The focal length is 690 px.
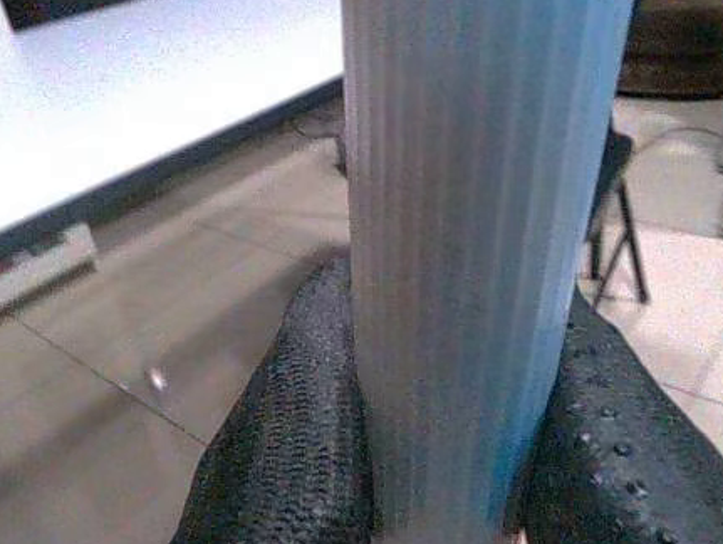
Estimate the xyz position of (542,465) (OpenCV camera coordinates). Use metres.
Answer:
(0.019, 0.020, 0.071)

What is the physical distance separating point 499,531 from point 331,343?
3.0 centimetres

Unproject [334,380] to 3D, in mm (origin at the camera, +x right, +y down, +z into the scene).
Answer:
(-3, 11, 71)

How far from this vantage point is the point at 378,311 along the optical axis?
6.3 centimetres

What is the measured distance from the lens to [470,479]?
0.07m

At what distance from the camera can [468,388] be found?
6.3 centimetres

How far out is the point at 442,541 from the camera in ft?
0.26

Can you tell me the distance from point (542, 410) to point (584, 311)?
2.2 centimetres

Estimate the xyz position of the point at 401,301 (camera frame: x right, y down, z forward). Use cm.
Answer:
(0.4, 0.3, 6.1)

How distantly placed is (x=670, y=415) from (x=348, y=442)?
38 millimetres

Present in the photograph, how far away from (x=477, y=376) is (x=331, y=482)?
16 mm

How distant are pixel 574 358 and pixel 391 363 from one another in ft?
0.07

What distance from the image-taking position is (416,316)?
6.0cm

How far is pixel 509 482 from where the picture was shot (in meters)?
0.07

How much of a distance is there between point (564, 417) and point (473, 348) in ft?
0.05

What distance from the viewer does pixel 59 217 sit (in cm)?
48.5

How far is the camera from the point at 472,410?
6.5 cm

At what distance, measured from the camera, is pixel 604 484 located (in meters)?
0.06
